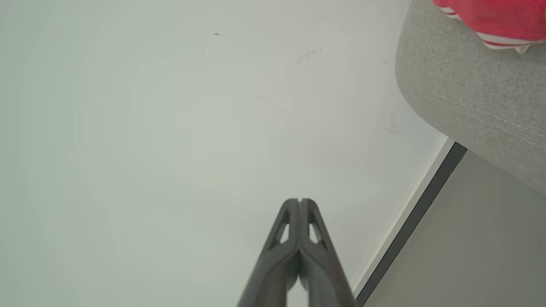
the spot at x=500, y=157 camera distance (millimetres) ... 226
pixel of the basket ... Basket not found
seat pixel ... x=536, y=106
